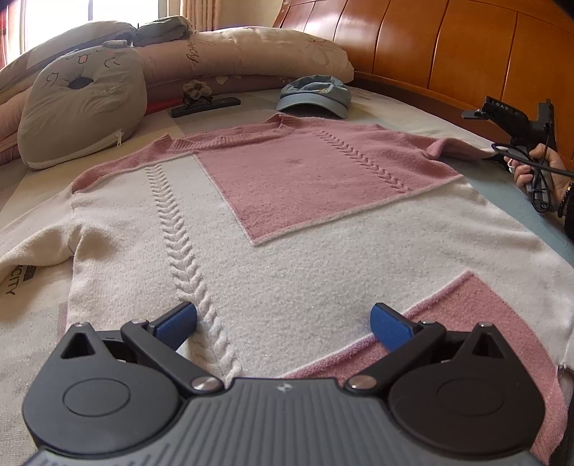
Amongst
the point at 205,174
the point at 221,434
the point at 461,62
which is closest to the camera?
the point at 221,434

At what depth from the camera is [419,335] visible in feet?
0.271

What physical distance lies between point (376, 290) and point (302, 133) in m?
0.302

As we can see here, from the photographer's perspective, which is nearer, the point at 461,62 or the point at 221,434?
the point at 221,434

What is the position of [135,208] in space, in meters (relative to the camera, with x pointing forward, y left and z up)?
(0.234, 0.147, 0.034)

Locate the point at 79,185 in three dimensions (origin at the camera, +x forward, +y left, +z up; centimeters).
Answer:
(26.5, 26.4, 7.3)

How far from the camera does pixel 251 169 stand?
29.1cm

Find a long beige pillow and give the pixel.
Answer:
(251, 53)

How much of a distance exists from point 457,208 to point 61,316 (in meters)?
0.383

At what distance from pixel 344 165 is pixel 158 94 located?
56.8cm

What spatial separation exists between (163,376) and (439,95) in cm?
92.2

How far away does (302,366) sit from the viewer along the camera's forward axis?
12.5cm

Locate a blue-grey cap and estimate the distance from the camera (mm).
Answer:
(315, 95), 507 mm

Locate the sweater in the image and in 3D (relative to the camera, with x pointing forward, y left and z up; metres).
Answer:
(287, 229), at (0.208, -0.002, 0.010)

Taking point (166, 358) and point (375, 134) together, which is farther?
point (375, 134)

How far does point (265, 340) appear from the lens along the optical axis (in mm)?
137

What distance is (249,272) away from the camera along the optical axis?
17.6 cm

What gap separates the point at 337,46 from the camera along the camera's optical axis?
79.9 centimetres

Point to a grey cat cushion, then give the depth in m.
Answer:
[82,104], 0.352 m

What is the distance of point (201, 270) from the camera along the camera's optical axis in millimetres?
176

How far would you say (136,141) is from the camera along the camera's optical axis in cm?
39.8

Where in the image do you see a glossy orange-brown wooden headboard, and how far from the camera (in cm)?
(466, 53), 50.8 cm

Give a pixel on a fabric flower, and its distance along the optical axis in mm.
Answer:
(197, 90), 517 mm
